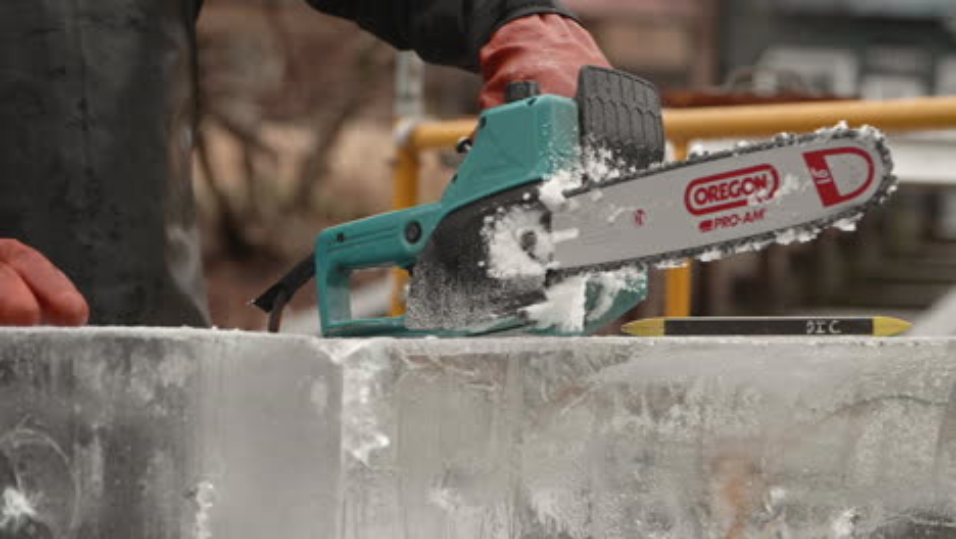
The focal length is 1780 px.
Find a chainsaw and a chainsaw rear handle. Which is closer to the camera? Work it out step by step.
Chainsaw: at (585, 215), depth ≈ 192.5 cm
Chainsaw rear handle: at (364, 256), depth ≈ 219.5 cm
Depths: 192.5 < 219.5
Answer: chainsaw
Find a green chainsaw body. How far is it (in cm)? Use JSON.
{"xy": [479, 178], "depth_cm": 198.5}
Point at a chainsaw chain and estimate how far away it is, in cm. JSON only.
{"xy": [760, 237], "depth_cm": 189.0}
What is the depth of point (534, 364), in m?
1.644
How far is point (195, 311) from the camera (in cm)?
240.9
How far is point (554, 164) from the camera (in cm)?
193.3
